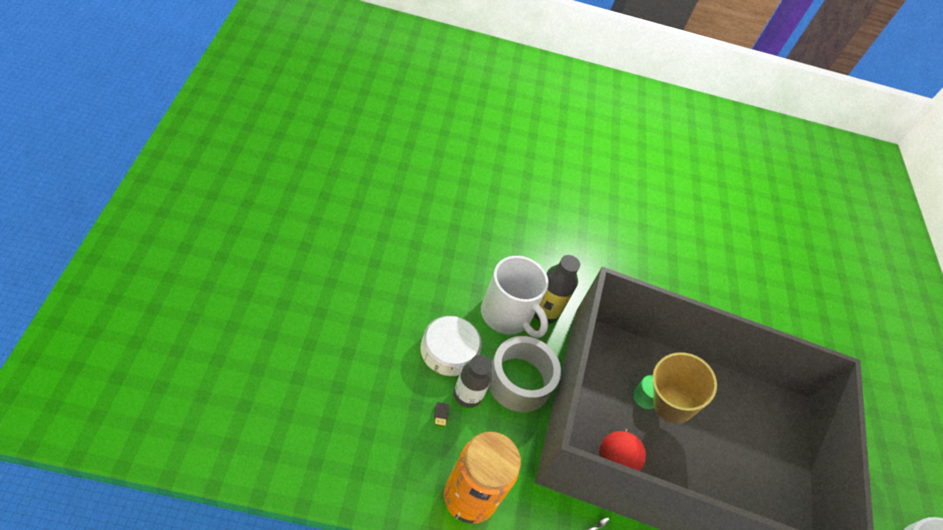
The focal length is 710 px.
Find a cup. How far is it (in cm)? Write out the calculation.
Location: (682, 386)
Opposite edges: (684, 353), (684, 421)
Apparent size = 421 - 353 = 68 px
Physical size ~ 9.1 cm
Distance from the camera = focal length * physical size / apparent size = 710 * 9.1 / 68 = 95.0 cm
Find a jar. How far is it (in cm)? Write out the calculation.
Location: (482, 477)
Opposite edges: (455, 464), (509, 491)
Apparent size = sqrt((509 - 455)**2 + (491 - 464)**2) = 60 px
Physical size ~ 6.8 cm
Distance from the camera = focal length * physical size / apparent size = 710 * 6.8 / 60 = 80.5 cm
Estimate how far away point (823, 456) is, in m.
1.020
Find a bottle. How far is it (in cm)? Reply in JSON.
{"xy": [473, 381], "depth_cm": 93.8}
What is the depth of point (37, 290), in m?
1.764
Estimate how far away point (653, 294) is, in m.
1.039
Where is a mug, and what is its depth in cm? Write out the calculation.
Location: (519, 285)
Opposite edges: (513, 333), (515, 256)
Apparent size = sqrt((515 - 513)**2 + (333 - 256)**2) = 77 px
Physical size ~ 11.6 cm
Distance from the camera = focal length * physical size / apparent size = 710 * 11.6 / 77 = 107.0 cm
